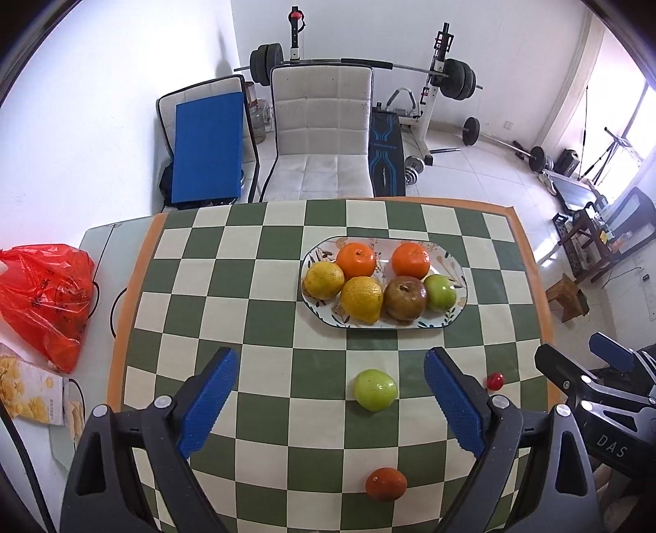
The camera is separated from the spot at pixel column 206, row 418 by 8 cm.
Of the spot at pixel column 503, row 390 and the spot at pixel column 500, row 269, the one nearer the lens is the spot at pixel column 503, row 390.
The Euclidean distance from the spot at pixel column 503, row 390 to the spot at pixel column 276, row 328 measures 40 cm.
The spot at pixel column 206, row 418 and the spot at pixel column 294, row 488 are 32 cm apart.
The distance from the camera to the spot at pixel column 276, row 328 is 38 cm.
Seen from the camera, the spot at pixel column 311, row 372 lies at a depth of 35 cm.
